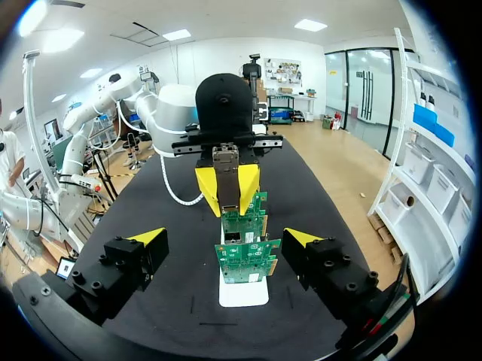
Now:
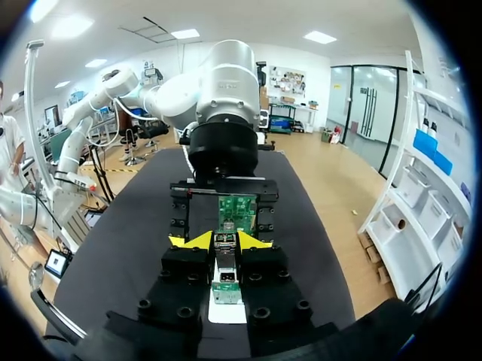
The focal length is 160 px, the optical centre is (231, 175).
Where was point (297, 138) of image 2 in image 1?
[298, 128]
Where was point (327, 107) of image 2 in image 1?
[326, 94]
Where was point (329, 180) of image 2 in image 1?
[334, 166]
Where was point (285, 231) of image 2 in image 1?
[293, 207]
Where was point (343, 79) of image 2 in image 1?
[338, 65]
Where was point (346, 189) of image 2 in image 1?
[351, 173]
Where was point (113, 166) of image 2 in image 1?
[117, 172]
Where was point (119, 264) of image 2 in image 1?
hidden
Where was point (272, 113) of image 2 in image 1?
[271, 105]
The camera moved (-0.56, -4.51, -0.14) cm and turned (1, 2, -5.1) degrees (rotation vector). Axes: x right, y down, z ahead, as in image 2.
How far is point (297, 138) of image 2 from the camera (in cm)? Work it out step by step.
Match in image 1: (298, 128)
Lens distortion: too large to triangulate
Depth ≈ 339.9 cm
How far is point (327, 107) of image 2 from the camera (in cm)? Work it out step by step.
Match in image 1: (326, 94)
Lens distortion: too large to triangulate
Depth ≈ 374.1 cm
